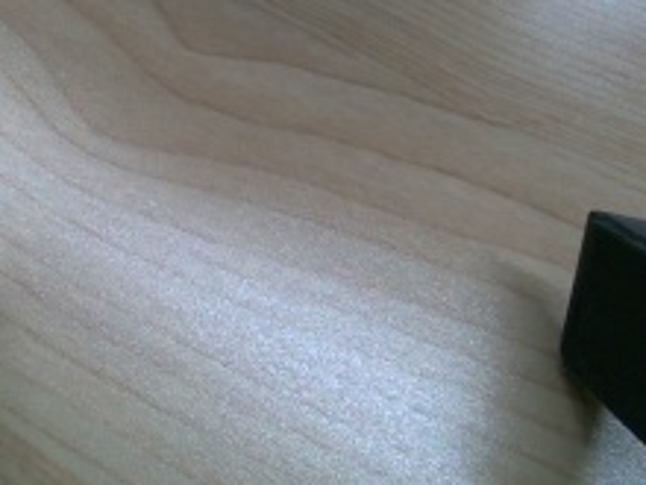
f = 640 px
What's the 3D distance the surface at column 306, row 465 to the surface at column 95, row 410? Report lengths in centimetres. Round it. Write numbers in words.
Three centimetres
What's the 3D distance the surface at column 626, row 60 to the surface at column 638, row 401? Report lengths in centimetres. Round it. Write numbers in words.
Eight centimetres
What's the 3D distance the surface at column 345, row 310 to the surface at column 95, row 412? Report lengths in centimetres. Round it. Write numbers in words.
Four centimetres
